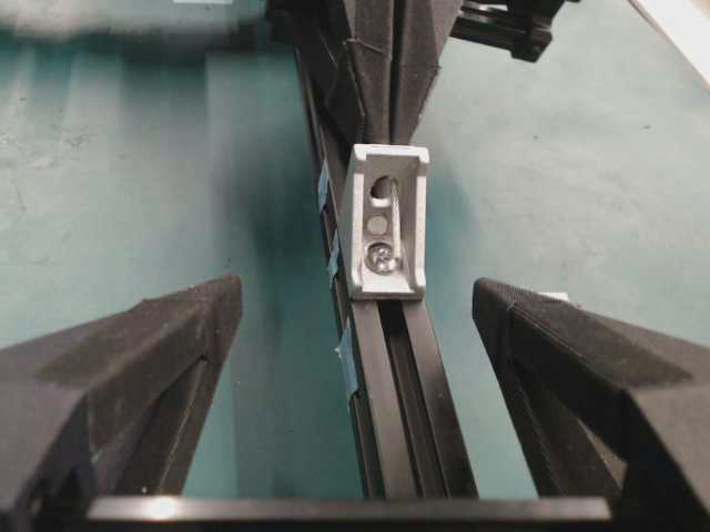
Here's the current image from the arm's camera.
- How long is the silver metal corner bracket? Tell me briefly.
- Around 3.7 cm, longest side.
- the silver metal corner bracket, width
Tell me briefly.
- 2.2 cm
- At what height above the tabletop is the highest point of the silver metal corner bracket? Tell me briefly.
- Its top is 6.2 cm up.
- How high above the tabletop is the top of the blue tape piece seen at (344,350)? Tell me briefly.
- Its top is 2.9 cm up.
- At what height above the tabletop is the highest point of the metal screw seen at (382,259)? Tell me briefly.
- Its top is 4.0 cm up.
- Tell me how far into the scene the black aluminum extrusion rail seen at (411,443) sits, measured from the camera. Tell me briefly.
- 14.7 cm.
